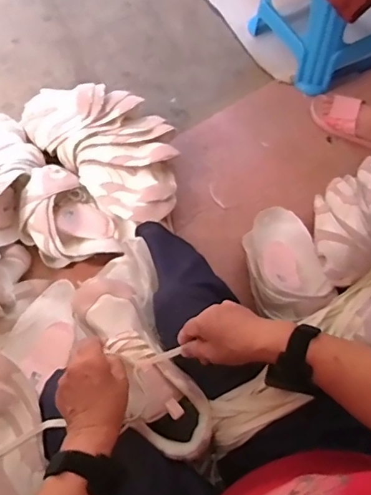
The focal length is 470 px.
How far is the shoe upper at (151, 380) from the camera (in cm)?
59.4
